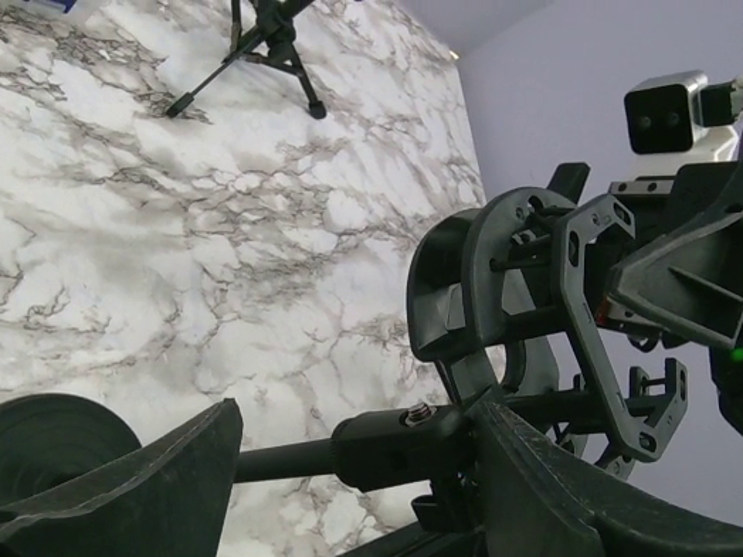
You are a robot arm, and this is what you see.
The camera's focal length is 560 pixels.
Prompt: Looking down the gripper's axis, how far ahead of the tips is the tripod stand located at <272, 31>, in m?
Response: Around 0.416 m.

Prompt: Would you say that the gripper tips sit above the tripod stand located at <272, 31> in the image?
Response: No.

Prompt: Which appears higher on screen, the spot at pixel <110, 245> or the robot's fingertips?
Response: The spot at pixel <110, 245>.

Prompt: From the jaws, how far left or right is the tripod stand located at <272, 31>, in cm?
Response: Left: 8.5 cm.

